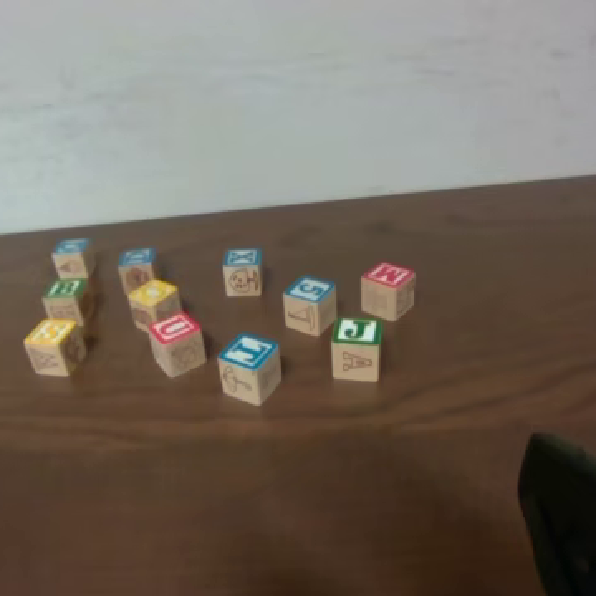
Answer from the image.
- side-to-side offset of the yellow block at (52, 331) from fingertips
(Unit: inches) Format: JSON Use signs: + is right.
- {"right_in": -5.4}
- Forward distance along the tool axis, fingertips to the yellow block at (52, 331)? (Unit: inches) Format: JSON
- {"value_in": 10.7}
